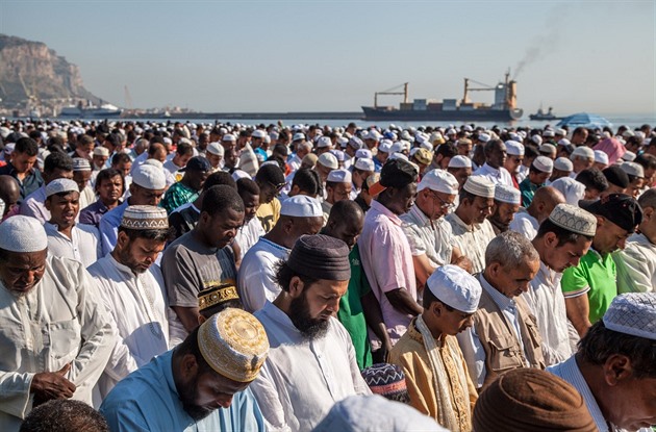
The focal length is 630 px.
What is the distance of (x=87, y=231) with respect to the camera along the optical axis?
4.96 m

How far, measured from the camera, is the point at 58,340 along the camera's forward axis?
112 inches

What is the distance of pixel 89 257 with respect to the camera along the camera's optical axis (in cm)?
479

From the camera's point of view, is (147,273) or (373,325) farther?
(373,325)

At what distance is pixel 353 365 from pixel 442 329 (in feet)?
1.63

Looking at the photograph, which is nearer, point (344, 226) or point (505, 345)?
point (505, 345)

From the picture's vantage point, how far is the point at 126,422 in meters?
2.12

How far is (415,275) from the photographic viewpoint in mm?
4660

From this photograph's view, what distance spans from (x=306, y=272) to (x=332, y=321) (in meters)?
0.34

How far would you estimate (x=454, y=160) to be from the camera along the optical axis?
26.7 feet

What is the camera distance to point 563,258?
401 centimetres

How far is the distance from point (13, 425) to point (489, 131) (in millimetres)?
15712

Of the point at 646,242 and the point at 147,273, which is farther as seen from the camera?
the point at 646,242

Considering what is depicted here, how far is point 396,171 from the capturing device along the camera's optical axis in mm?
4887

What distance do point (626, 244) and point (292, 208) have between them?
9.20 feet

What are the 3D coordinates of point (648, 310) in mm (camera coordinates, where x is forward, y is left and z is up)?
(2254, -1143, -338)

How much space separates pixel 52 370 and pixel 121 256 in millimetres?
764

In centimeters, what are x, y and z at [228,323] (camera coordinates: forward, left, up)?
(215, 34, -37)

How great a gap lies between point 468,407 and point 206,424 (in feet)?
4.77

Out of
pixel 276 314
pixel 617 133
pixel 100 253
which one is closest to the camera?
pixel 276 314

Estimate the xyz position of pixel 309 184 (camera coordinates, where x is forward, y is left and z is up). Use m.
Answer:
(5.97, 0.17, 0.30)

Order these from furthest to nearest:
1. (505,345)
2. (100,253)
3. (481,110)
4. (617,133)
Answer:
(481,110), (617,133), (100,253), (505,345)

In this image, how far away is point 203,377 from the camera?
83.9 inches
